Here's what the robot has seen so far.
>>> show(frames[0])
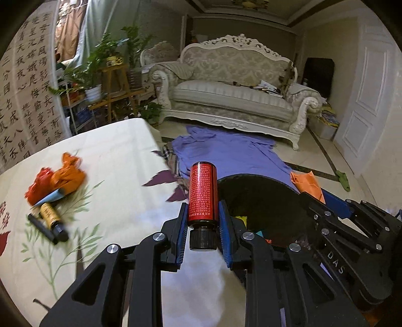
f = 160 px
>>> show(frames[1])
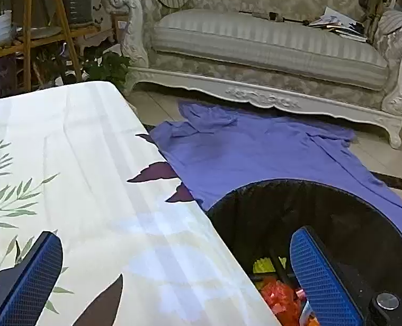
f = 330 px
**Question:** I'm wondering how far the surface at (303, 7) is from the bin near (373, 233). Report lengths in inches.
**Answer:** 74.6

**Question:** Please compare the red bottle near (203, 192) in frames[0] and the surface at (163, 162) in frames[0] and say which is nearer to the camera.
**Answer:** red bottle near (203, 192) in frames[0]

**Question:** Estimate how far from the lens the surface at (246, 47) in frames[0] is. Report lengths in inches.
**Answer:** 61.8

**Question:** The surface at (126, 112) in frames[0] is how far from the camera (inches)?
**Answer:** 50.9

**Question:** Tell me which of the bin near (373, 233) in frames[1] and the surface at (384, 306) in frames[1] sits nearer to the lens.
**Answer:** surface at (384, 306) in frames[1]

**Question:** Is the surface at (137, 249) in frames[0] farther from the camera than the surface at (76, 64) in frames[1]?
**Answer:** No

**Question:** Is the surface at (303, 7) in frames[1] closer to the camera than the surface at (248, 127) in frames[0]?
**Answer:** No

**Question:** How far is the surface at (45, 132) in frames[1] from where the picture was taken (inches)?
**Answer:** 14.0

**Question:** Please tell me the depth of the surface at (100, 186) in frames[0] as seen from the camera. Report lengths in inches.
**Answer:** 7.6

